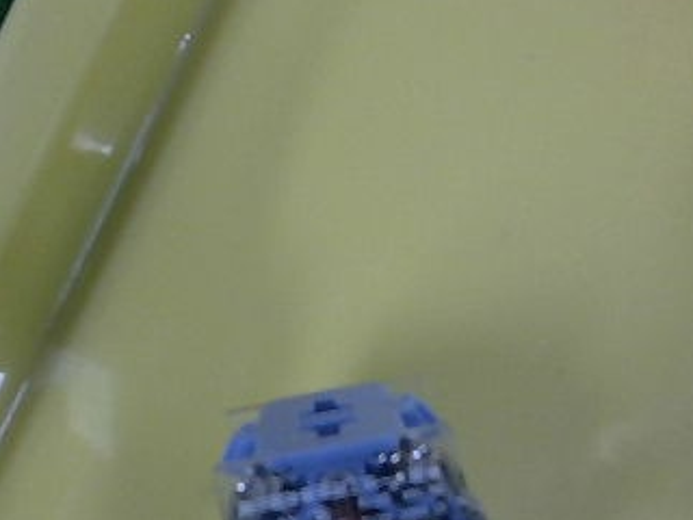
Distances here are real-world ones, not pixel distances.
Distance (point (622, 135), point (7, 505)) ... 13.6 cm
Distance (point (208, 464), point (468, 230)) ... 6.7 cm
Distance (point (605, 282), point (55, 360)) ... 10.6 cm
